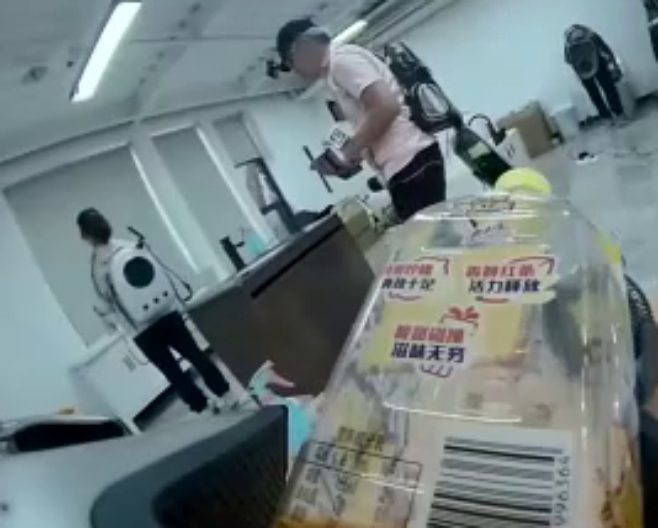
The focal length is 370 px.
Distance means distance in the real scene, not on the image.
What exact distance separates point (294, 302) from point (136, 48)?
307.9cm

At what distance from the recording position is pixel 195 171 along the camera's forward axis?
16.035 feet

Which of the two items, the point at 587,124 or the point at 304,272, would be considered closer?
the point at 304,272

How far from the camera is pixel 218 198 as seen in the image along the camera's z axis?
5014 mm

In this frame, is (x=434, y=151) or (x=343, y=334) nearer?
(x=434, y=151)

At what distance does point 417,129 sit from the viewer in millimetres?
1377

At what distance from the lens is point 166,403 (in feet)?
11.561

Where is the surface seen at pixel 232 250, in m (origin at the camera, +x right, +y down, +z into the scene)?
(-0.496, -0.067, 2.000)

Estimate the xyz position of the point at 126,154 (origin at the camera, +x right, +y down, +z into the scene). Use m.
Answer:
(-2.436, -1.224, 4.357)

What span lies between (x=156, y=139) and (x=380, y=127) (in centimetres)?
414.7

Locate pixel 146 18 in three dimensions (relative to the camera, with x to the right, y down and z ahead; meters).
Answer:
(-1.652, -1.959, 2.816)

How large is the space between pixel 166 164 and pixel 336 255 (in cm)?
356.3

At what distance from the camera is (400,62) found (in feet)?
4.340

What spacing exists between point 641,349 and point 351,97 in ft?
4.215

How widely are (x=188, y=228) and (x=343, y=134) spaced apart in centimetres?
363.8

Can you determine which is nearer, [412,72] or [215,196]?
[412,72]

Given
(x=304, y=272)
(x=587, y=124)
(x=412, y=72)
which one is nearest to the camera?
(x=412, y=72)

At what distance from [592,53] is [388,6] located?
269.2 cm

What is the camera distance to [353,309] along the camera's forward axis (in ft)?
6.239

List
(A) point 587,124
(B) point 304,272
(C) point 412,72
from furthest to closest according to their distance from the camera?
(A) point 587,124 → (B) point 304,272 → (C) point 412,72

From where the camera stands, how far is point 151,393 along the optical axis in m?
3.409

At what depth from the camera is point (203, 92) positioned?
15.813ft

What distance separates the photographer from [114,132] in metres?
4.189
